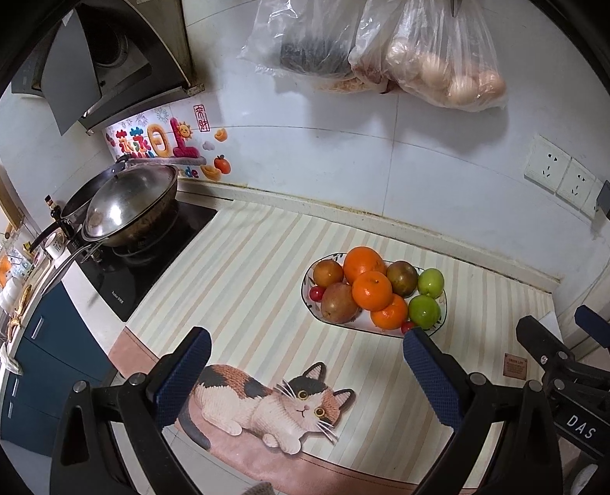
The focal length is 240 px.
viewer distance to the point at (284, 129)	0.453 metres
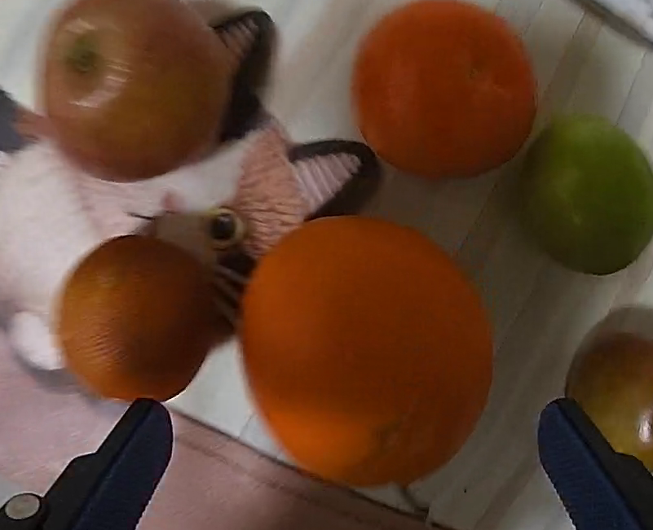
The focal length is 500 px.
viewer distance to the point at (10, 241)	0.179 metres
